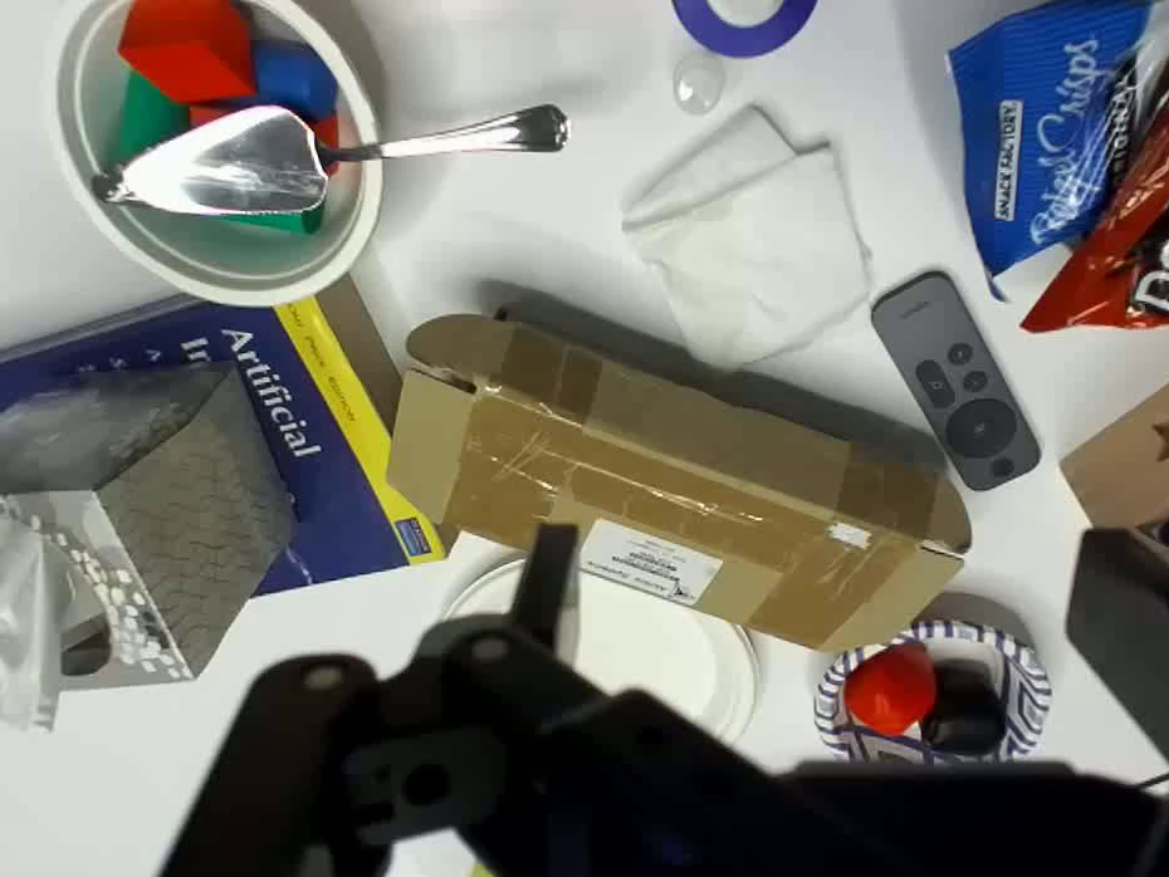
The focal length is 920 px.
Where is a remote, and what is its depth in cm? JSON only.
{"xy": [955, 376], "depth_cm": 50.8}
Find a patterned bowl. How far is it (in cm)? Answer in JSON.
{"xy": [1027, 666], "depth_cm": 58.0}
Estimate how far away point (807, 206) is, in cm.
46.6
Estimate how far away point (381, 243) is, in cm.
50.1
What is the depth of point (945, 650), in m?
0.599
